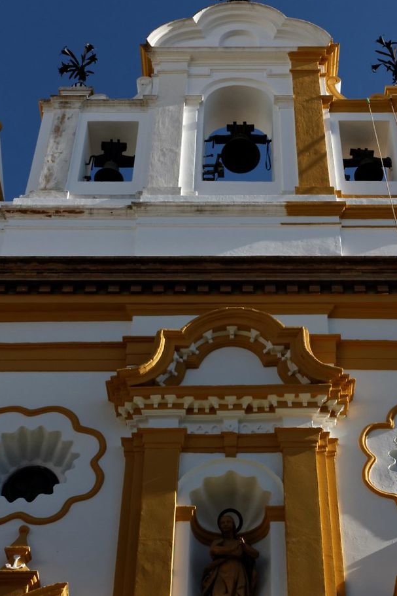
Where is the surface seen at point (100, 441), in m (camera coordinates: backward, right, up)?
(-9.79, -0.76, -1.11)

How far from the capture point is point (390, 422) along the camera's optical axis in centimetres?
981

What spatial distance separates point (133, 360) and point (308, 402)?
1555mm

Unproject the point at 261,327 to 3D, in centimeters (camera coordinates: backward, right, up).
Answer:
(-1030, 51, -24)

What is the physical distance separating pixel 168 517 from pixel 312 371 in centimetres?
169

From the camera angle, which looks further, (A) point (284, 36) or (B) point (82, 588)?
(A) point (284, 36)

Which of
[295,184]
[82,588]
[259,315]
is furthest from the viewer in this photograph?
[295,184]

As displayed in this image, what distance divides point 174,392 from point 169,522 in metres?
1.14

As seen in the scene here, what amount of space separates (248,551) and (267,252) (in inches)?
134

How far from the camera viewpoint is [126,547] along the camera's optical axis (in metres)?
8.96

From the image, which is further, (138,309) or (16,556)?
(138,309)

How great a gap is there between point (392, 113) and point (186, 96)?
7.14 ft

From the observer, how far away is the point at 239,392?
9711mm

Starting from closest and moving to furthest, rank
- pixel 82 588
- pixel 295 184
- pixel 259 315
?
pixel 82 588, pixel 259 315, pixel 295 184

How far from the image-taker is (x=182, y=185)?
12.4 m

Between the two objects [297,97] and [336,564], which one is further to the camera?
[297,97]

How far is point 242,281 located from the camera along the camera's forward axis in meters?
11.0

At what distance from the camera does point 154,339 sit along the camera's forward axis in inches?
409

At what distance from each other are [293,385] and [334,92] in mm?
5038

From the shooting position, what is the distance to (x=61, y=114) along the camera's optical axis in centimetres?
1335

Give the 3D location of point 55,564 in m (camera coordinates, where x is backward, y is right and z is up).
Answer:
(-8.96, -1.01, -1.88)

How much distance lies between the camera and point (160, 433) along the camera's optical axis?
957cm

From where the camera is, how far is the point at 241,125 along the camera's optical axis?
13.9 m
